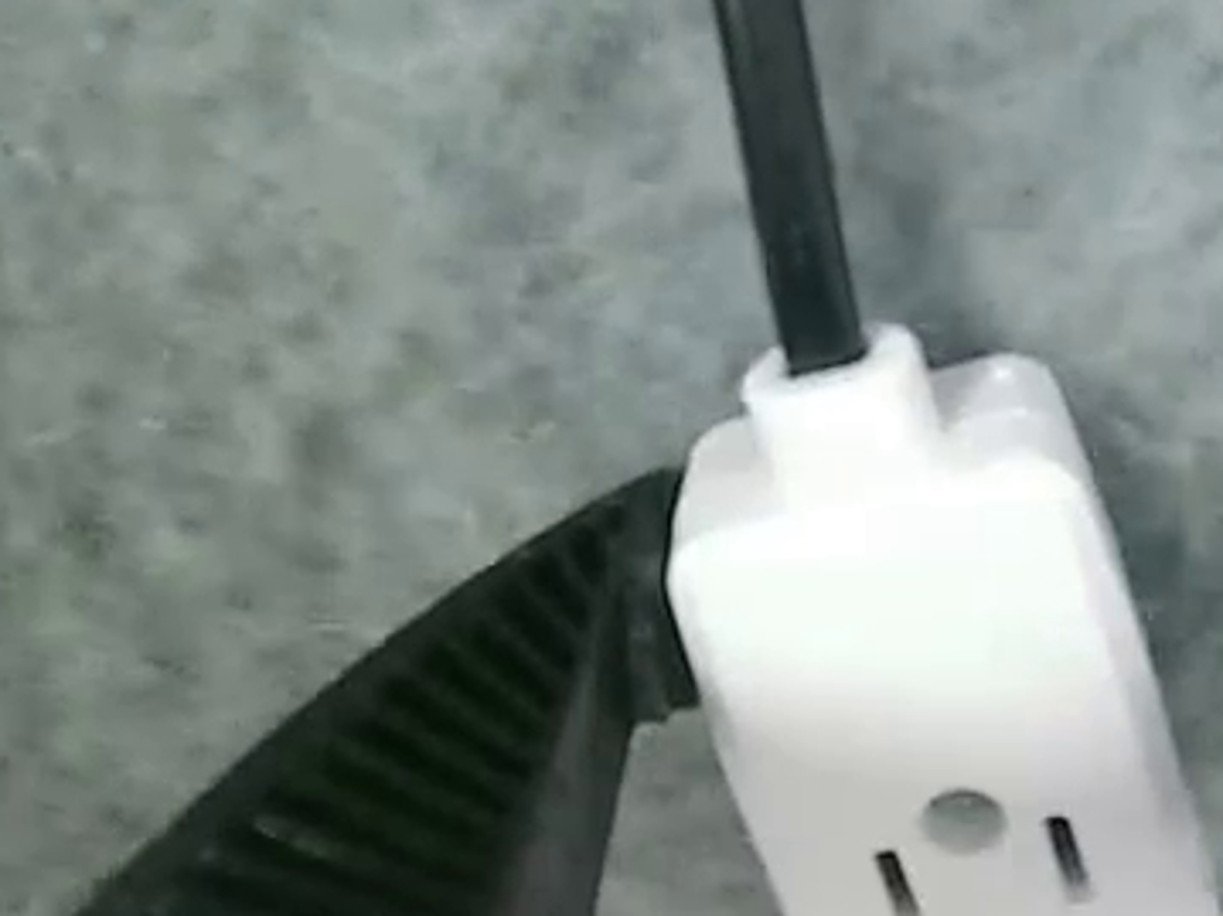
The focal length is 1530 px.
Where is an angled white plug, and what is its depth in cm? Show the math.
Location: (897, 594)
Opposite edges: (725, 769), (1142, 642)
Size in the image = sqrt((1142 - 725)^2 + (769 - 642)^2) = 436 px
True size: about 3.7 cm
Depth = focal length * true size / size in the image = 1530 * 3.7 / 436 = 13.0 cm
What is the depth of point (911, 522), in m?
0.12
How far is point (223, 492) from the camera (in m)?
0.14
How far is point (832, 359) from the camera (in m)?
0.12
